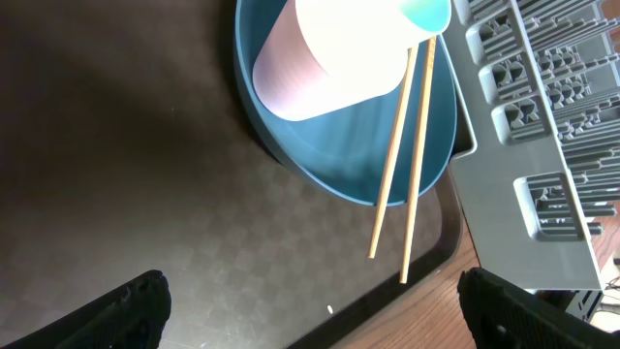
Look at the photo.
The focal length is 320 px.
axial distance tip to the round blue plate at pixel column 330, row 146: 7 inches
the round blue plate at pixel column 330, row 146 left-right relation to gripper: right
